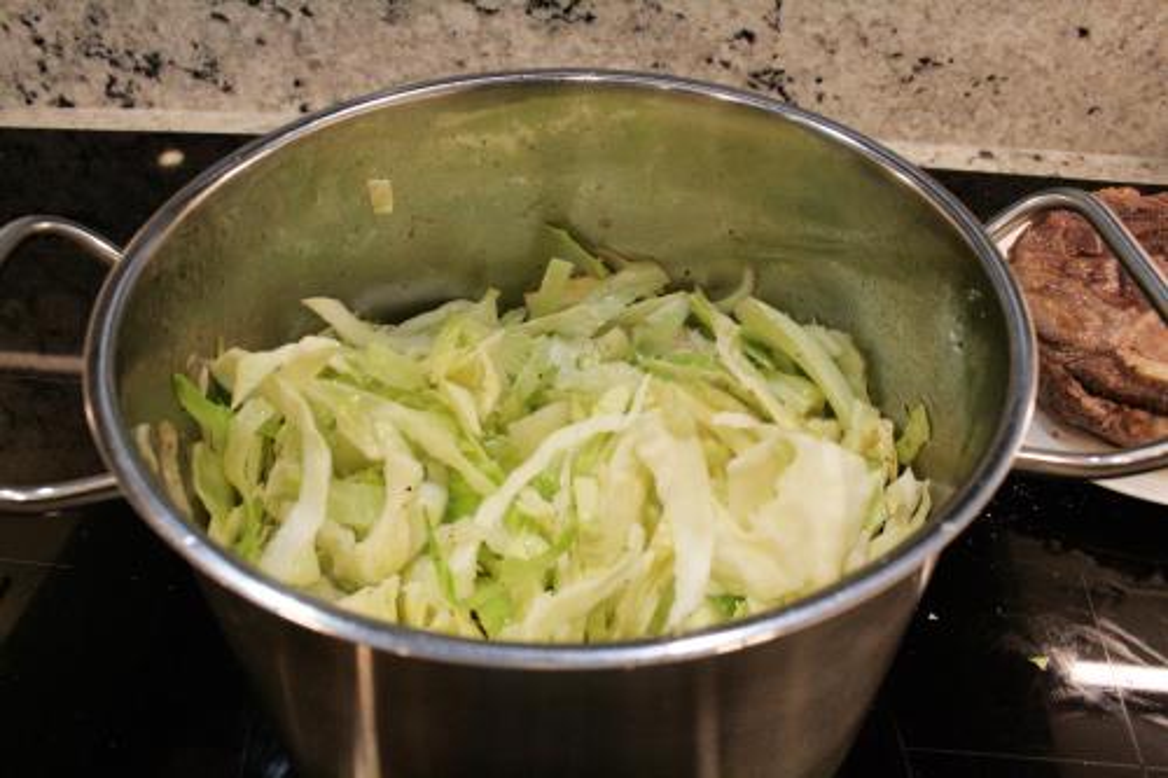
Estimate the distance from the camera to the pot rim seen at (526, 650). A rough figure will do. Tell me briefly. Looks like 40 cm.
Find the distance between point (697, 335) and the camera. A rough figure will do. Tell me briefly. Depth: 59 cm.
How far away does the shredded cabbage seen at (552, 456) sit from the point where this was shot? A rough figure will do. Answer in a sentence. The depth is 52 cm.
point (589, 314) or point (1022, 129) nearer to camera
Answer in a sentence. Point (589, 314) is closer to the camera.
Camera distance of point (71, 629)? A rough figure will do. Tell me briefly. Roughly 56 cm.
